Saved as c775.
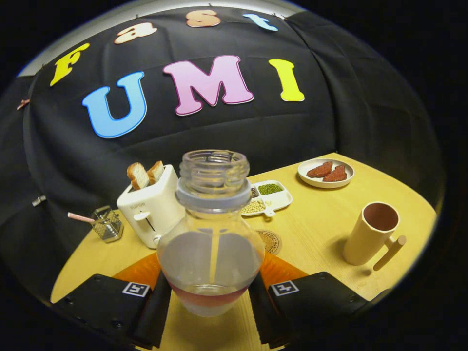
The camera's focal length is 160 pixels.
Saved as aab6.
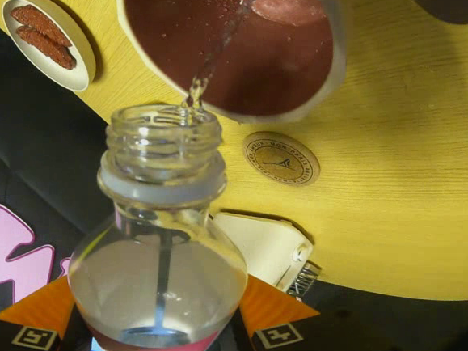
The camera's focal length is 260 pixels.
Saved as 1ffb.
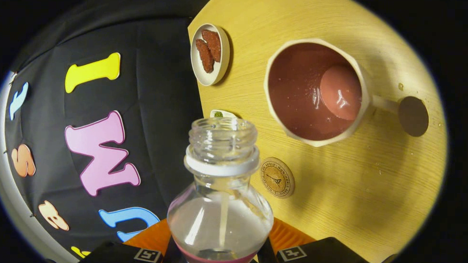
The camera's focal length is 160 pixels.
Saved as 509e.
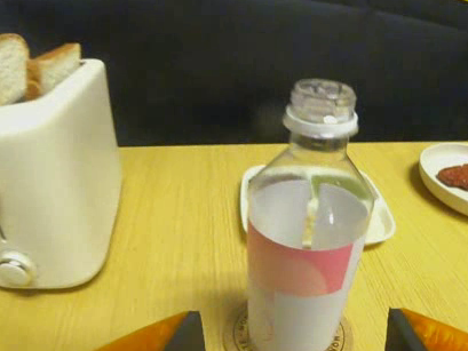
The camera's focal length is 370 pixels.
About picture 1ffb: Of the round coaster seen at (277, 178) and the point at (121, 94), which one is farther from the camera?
point at (121, 94)
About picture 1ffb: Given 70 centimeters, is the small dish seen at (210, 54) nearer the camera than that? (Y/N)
Y.
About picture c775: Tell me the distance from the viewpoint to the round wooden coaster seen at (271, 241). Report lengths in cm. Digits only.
28.6
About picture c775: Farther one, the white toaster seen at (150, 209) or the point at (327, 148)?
point at (327, 148)
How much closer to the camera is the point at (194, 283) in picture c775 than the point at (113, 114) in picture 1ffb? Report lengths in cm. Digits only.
43.3
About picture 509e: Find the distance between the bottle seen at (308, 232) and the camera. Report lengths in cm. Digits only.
15.5
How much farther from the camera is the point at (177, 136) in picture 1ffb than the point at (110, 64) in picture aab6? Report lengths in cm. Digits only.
32.7
